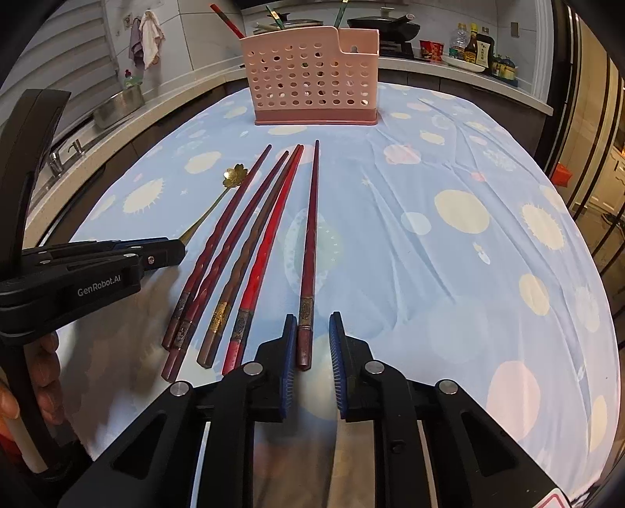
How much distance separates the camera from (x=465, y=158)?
0.733ft

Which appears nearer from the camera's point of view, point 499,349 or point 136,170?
point 499,349

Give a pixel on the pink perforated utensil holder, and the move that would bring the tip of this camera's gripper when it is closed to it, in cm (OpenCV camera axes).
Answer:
[313, 82], offset (-0.2, -27.1, 12.3)

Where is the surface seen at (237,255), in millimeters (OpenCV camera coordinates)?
(-52, -5, 160)

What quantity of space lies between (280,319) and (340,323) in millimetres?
36

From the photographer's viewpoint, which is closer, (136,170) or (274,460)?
(274,460)

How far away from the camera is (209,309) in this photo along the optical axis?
13.6 centimetres

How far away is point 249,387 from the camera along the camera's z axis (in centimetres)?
6.8

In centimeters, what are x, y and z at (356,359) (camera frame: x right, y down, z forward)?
(1.6, 3.6, 8.4)

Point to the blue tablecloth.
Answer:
(449,242)

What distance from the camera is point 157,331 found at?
5.06 inches

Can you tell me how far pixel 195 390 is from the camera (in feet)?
0.213

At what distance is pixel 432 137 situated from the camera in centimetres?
25.7

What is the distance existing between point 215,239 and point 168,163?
21.4 centimetres

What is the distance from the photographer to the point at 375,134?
10.29 inches

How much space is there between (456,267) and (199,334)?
16.5 cm

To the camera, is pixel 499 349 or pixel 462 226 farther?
pixel 462 226

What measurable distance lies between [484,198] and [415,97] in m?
0.356

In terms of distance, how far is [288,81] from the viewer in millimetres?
255
